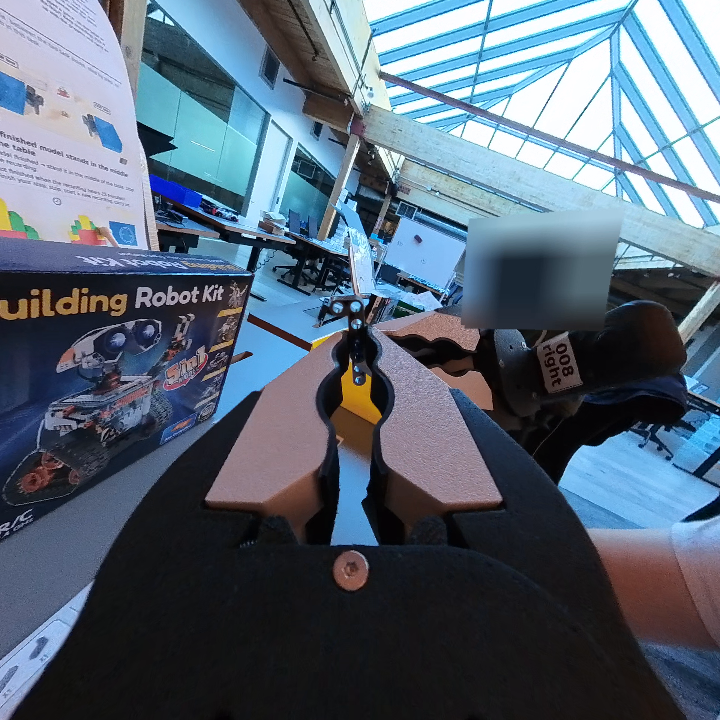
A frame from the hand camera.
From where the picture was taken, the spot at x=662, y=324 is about 0.167 meters away.
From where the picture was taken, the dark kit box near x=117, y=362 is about 0.254 meters away.
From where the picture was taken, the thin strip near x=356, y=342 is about 0.139 meters away.
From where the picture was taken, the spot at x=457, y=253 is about 3.762 meters away.
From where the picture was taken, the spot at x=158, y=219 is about 1.725 meters away.
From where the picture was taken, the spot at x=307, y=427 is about 0.082 meters away.
